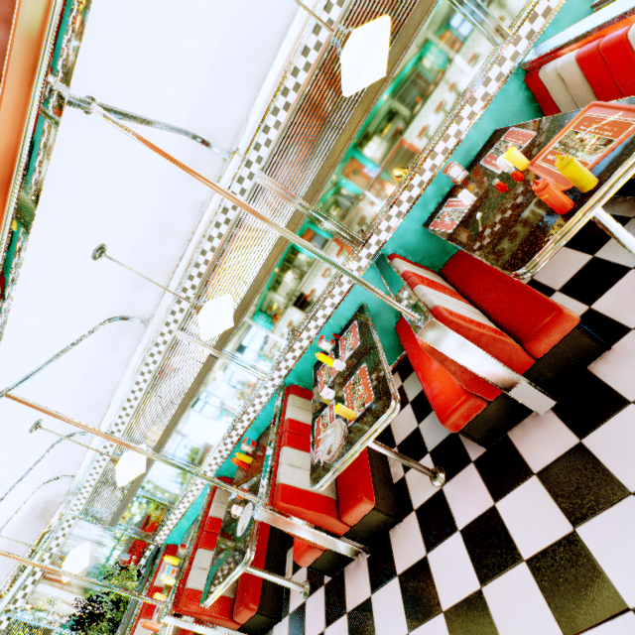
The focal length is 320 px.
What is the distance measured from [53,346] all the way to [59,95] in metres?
2.01

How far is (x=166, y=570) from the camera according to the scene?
174 inches

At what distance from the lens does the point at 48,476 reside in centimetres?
438

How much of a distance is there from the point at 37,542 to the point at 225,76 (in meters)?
6.35

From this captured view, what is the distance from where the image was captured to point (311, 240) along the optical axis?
3.32m

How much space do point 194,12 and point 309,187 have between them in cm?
145

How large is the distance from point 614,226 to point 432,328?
43.2 inches

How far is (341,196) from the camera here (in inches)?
123

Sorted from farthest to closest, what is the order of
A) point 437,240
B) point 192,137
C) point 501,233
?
point 437,240, point 192,137, point 501,233

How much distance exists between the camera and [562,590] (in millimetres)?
1578

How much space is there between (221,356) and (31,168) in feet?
9.28

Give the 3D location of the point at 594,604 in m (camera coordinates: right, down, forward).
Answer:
(1.27, 1.32, 1.46)

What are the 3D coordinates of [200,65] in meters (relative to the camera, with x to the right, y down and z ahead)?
(-0.82, -1.77, 2.23)

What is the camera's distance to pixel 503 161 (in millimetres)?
2230

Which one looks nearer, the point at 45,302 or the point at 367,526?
the point at 45,302

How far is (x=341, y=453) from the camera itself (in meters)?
2.26

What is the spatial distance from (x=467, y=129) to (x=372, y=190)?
3.14 feet

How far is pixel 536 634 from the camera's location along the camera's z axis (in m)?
1.58

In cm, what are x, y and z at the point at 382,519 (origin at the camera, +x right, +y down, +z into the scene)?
(55, 170, 267)

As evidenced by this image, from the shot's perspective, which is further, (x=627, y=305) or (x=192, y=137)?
(x=192, y=137)

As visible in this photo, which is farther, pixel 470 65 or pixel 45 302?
pixel 470 65

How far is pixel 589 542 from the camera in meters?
1.58

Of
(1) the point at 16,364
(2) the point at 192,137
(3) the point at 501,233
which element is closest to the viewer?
(3) the point at 501,233
